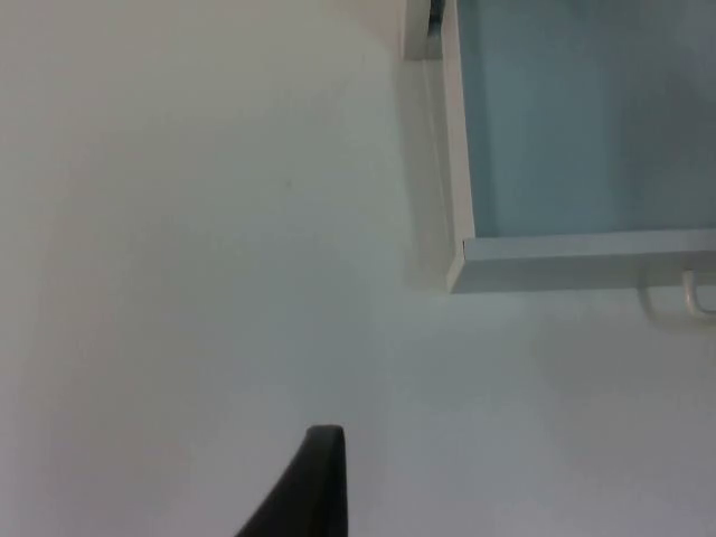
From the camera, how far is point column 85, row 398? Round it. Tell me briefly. The depth of point column 85, row 398 is 39 centimeters.
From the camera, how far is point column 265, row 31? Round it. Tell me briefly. The depth of point column 265, row 31 is 48 centimeters.
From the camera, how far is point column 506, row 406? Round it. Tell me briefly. The depth of point column 506, row 406 is 38 centimeters.
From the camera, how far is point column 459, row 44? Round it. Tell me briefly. The depth of point column 459, row 44 is 44 centimeters.
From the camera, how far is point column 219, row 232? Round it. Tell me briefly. The depth of point column 219, row 232 is 43 centimeters.
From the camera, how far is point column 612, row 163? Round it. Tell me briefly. The depth of point column 612, row 163 is 43 centimeters.
